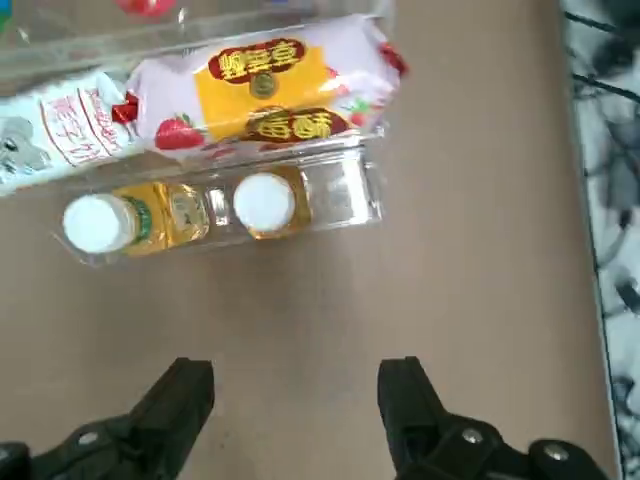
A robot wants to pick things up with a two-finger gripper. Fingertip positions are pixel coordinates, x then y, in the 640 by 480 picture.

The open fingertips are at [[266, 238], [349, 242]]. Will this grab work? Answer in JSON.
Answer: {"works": false, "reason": "finger_hits_object"}

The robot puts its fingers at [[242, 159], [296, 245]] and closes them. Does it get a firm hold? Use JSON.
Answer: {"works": true}

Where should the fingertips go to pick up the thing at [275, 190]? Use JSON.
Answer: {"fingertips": [[266, 161], [273, 245]]}

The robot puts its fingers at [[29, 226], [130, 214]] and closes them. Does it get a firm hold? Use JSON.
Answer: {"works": false, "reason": "finger_hits_object"}

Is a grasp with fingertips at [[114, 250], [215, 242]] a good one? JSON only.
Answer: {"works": false, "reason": "finger_hits_object"}

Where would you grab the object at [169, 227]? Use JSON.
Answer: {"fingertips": [[107, 264], [130, 178]]}

